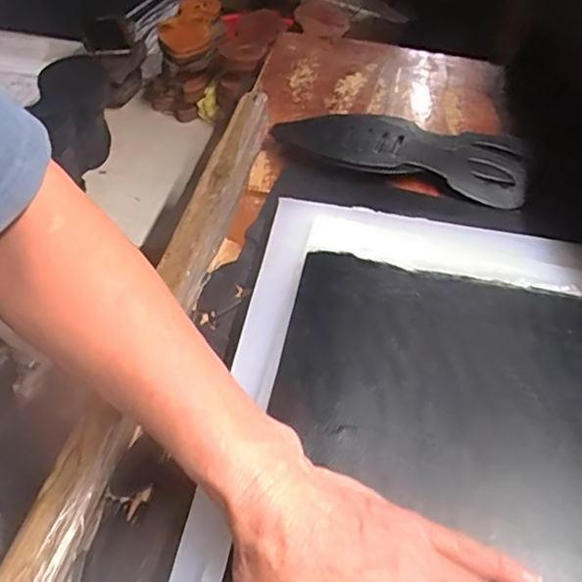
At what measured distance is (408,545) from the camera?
0.928 ft

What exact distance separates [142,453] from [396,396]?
0.176 meters

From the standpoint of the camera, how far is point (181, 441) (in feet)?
0.972

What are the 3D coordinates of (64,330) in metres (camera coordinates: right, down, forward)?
(-0.123, 0.022, 0.311)

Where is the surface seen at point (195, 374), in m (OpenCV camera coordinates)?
(-0.051, 0.045, 0.309)

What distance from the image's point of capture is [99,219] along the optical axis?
1.105ft

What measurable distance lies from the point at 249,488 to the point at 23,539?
0.143 metres

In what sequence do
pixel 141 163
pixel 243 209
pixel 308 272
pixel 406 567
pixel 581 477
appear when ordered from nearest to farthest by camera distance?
pixel 406 567, pixel 581 477, pixel 308 272, pixel 243 209, pixel 141 163

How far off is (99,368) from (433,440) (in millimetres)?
209

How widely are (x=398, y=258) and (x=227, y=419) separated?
248 millimetres

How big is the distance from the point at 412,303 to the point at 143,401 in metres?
0.241

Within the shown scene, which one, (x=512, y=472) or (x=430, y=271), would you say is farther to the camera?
(x=430, y=271)

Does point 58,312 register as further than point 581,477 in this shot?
No

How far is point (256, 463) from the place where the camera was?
0.958ft

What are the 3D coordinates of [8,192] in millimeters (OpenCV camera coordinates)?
(-143, -50, 291)

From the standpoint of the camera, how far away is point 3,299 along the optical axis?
325 mm

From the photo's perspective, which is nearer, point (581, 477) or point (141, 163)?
point (581, 477)

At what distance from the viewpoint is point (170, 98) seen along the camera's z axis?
3.607 feet

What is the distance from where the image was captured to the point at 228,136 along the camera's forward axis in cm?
64.7

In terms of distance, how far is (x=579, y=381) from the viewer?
407mm

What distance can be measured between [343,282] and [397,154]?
24.2 centimetres

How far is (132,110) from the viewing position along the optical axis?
3.692 feet

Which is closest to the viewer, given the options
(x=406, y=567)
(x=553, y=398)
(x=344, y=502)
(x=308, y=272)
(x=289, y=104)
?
(x=406, y=567)
